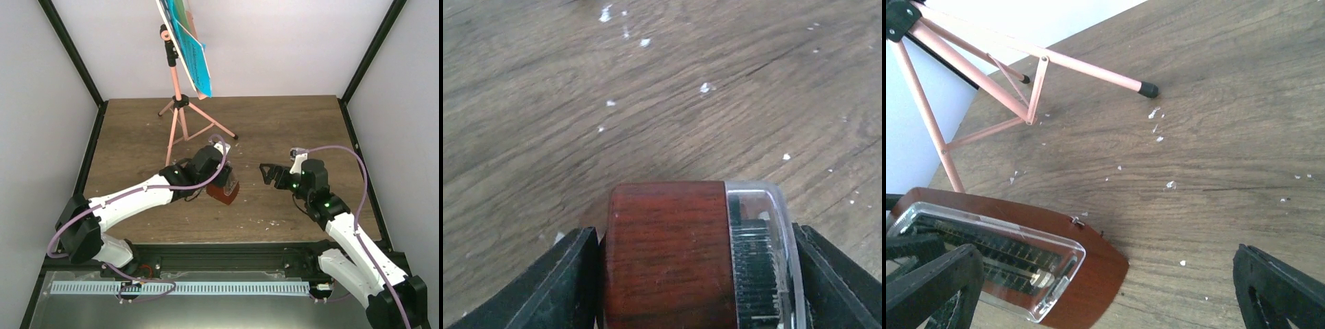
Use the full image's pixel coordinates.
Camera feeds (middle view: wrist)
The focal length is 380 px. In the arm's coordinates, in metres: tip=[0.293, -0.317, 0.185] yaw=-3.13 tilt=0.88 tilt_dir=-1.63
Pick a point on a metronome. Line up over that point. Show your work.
Metronome: pixel (669, 263)
Spot straight below the gripper: (693, 249)
Offset right in the picture ≈ -0.007 m
Offset up in the picture ≈ -0.005 m
Picture right, in the arm's axes = (cos(yaw), sin(yaw)) = (cos(-3.13), sin(-3.13)) = (-1.000, -0.012)
Picture up, in the arm's axes = (-sin(yaw), cos(yaw)) = (0.012, -1.000)
Move = offset right × picture right + offset up × picture up = -0.007 × (-1.000, -0.012) + (-0.005) × (0.012, -1.000) = (0.007, 0.005) m
Goal = tip + move = (0.293, -0.317) + (0.007, 0.005) = (0.300, -0.312) m
Length of the move = √(0.007² + 0.005²) = 0.009 m
Lined up already (within 0.02 m)? 0.009 < 0.02, so yes
